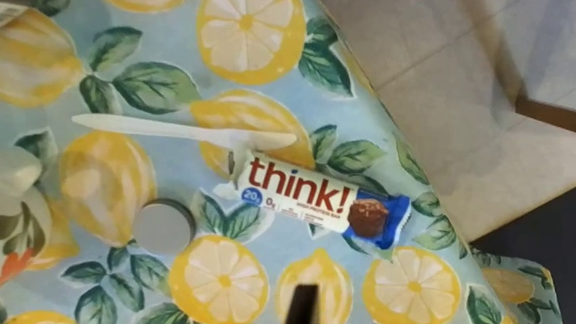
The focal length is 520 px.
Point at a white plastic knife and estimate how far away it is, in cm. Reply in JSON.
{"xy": [232, 138], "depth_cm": 37.1}
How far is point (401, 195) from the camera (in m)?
0.385
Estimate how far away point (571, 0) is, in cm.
106.4
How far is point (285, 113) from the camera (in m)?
0.367
